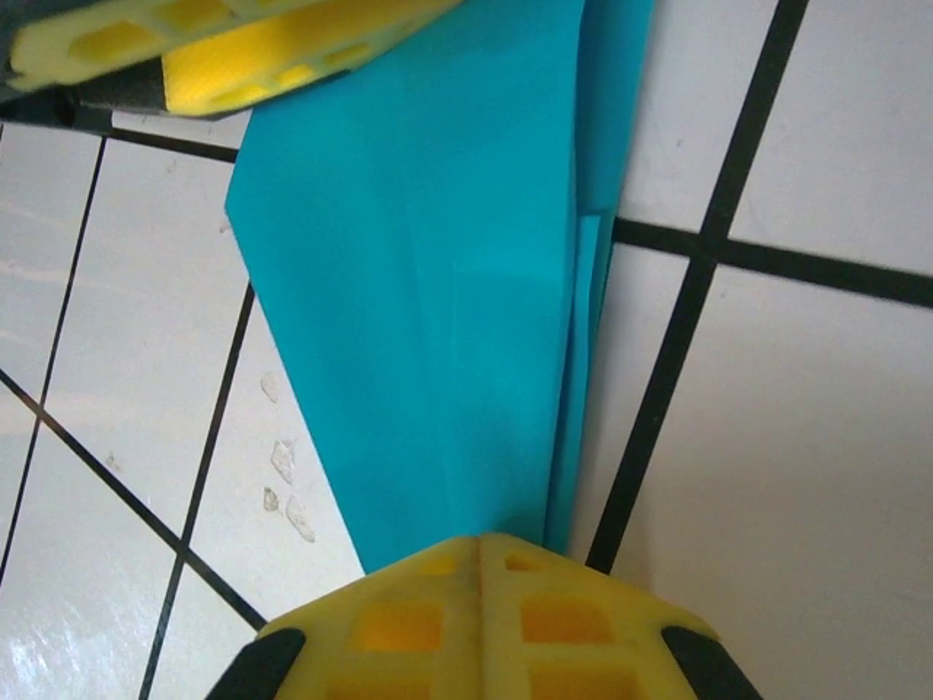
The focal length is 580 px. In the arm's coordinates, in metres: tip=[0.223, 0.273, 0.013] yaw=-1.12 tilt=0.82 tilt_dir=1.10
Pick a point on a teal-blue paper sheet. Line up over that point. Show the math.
Teal-blue paper sheet: pixel (423, 200)
Going straight down, the gripper lands at: (494, 563)
Gap right in the image ≈ -0.006 m
Gap up in the image ≈ 0.063 m
Image right, in the arm's axes = (cos(yaw), sin(yaw)) = (cos(-1.12), sin(-1.12)) = (0.436, -0.900)
Image up, in the arm's axes = (-sin(yaw), cos(yaw)) = (0.900, 0.436)
Move = gap right * image right + gap up * image up = -0.006 * (0.436, -0.900) + 0.063 * (0.900, 0.436) = (0.054, 0.033) m
Target = tip + move = (0.223, 0.273) + (0.054, 0.033) = (0.277, 0.306) m
Length of the move = sqrt(0.054^2 + 0.033^2) = 0.063 m
Lined up before moving (within 0.02 m)? 0.063 >= 0.02, so no
